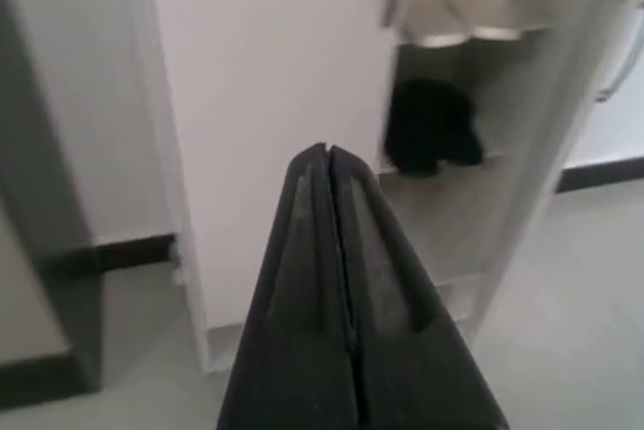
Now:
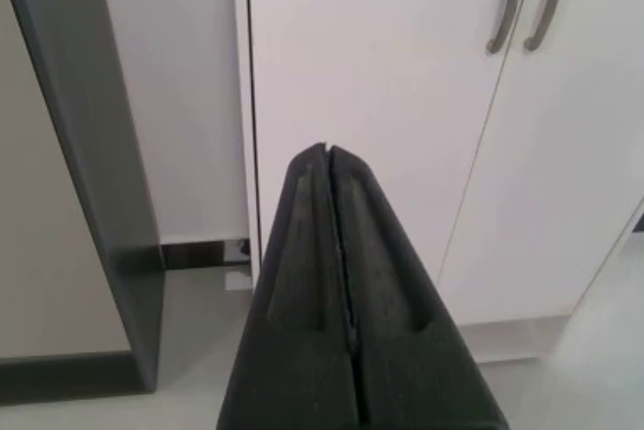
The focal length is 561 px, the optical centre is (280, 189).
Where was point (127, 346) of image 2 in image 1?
[66, 349]
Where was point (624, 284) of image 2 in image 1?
[543, 244]
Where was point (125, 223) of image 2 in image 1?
[52, 228]
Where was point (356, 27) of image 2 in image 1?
[255, 10]
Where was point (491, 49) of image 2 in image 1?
[383, 24]
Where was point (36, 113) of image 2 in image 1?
out of view
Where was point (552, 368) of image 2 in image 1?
[482, 328]
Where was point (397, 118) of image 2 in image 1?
[305, 96]
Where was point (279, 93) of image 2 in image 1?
[187, 78]
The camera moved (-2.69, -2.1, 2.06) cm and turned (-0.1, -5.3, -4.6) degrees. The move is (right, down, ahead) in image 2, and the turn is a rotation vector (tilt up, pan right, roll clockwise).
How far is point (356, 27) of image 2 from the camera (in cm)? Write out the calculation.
Same point in image 1: (255, 10)
Lens distortion: small
Without the rotation = (255, 10) rotated by (0.1, 5.3, 4.6) degrees = (321, 9)
Parallax in x = 321 − 356 = -35 px
Pixels from centre = 321 − 280 = 41 px
Depth = (focal length × move right − pixels from centre × move ahead) / parallax = (561 × (-2.69) − 41 × 2.06) / (-35) = (-1509.09 − 84.46) / (-35) = -1593.55 / (-35) = 45.5 cm
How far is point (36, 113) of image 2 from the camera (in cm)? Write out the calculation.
Same point in image 1: out of view, so can't triangulate
Estimated depth ≈ 48.0 cm
